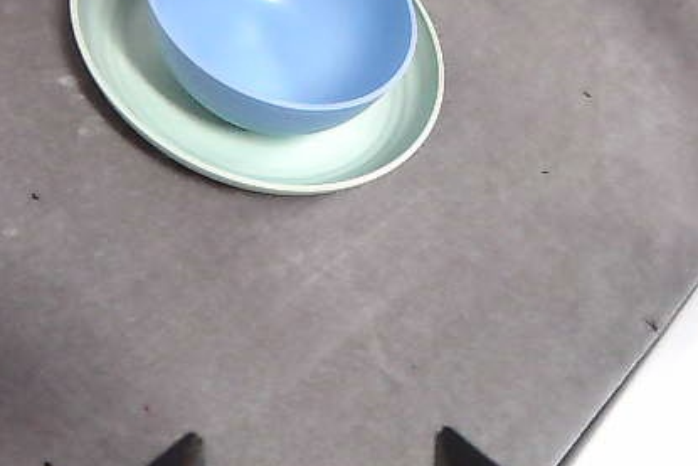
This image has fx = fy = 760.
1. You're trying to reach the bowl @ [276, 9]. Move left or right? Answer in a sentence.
Relative to the gripper, the bowl @ [276, 9] is on the left.
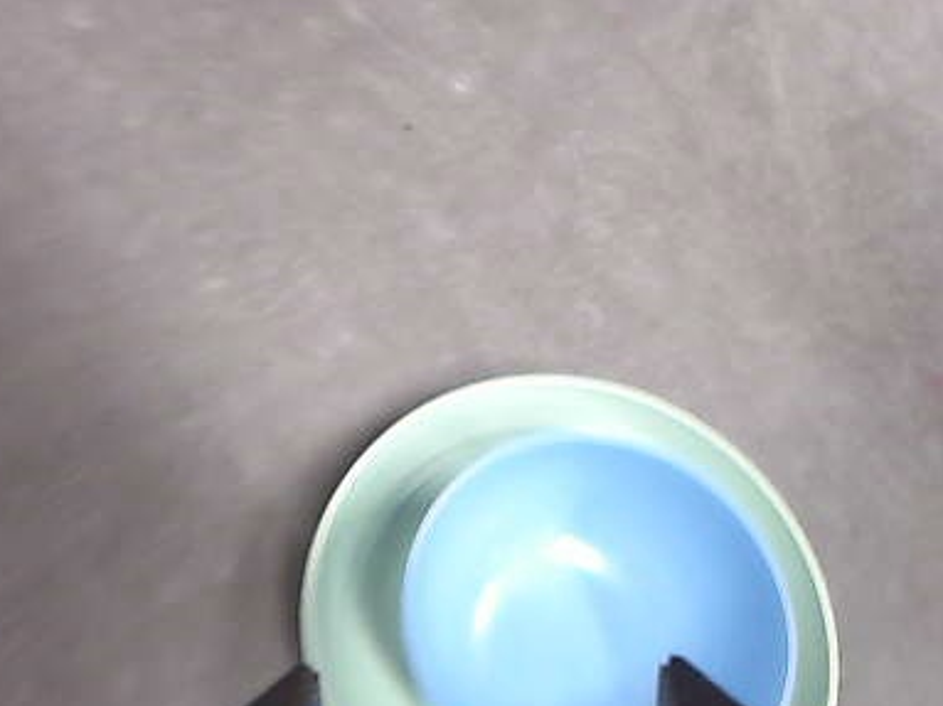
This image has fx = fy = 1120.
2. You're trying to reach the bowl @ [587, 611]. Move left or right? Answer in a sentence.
Relative to the gripper, the bowl @ [587, 611] is on the right.
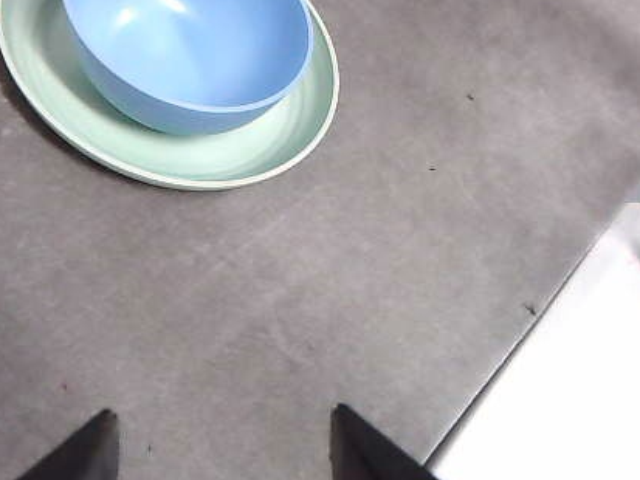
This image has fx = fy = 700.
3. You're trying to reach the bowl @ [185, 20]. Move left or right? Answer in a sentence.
Relative to the gripper, the bowl @ [185, 20] is on the left.
